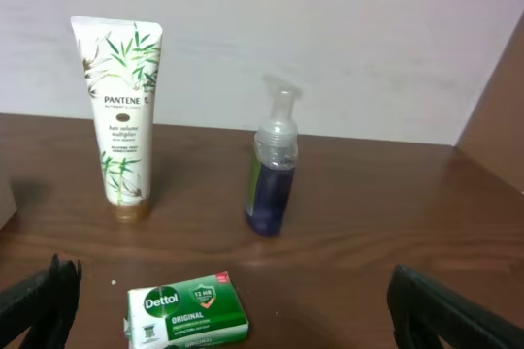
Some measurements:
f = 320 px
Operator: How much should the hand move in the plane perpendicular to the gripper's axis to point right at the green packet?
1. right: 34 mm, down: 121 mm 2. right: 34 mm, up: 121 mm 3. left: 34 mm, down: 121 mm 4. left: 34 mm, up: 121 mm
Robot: 3
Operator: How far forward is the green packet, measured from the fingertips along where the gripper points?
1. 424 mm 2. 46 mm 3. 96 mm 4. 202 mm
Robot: 3
